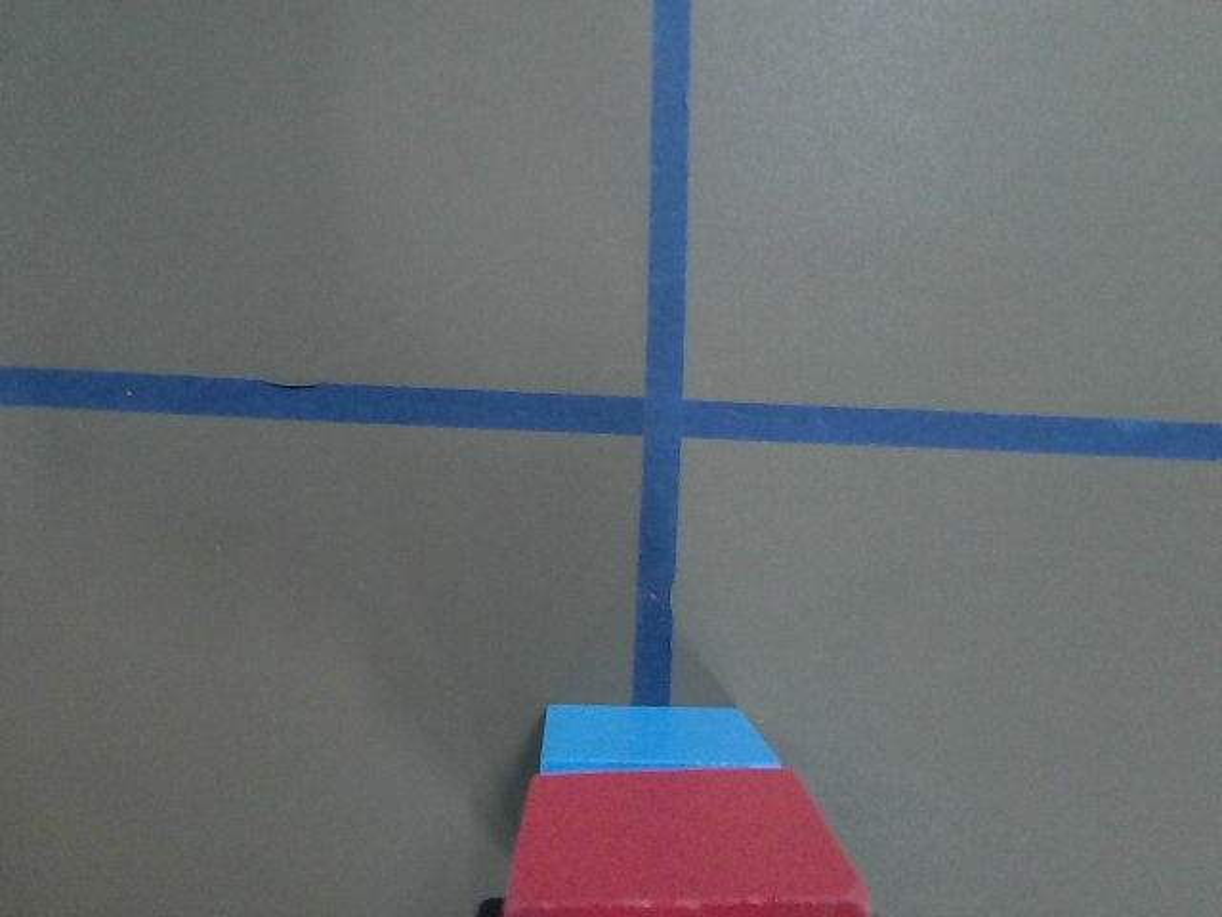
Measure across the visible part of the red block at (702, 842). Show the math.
Physical span ≈ 5.2 cm
Endpoints: (518, 842), (835, 842)
Apparent span = 835 − 518 = 317 px
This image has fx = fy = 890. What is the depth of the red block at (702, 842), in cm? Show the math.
Depth = focal length × physical span ÷ apparent span = 890 × 5.2 ÷ 317 = 14.6 cm
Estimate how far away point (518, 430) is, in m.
0.232
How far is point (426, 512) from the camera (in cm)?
23.0
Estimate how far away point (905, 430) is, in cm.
23.6
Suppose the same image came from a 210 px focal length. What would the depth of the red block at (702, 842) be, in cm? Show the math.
Depth = focal length × physical span ÷ apparent span = 210 × 5.2 ÷ 317 = 3.4 cm
